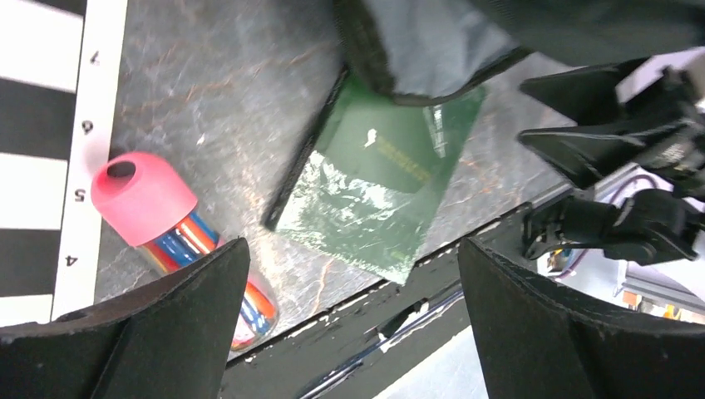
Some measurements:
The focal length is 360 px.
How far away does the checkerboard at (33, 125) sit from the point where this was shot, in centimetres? 17.9
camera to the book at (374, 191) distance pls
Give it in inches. 11.8
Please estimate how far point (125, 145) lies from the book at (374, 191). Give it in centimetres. 17.7
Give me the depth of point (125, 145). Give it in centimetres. 20.5
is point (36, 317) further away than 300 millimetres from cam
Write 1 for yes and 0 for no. 0
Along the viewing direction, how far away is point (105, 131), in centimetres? 19.6
